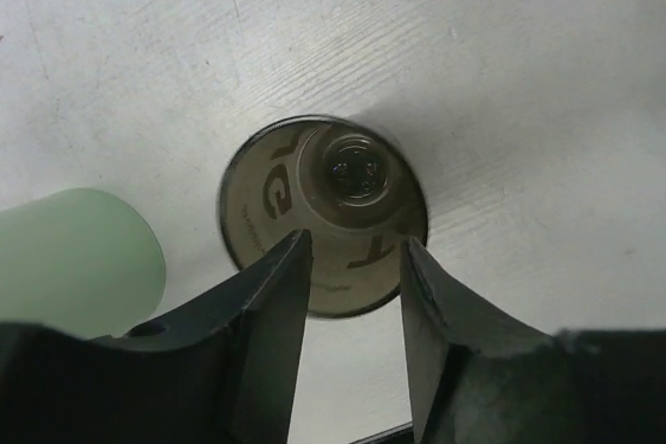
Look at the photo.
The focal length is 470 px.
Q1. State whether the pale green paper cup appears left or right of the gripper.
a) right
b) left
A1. b) left

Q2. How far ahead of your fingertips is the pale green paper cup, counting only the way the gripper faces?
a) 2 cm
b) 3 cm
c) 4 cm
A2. c) 4 cm

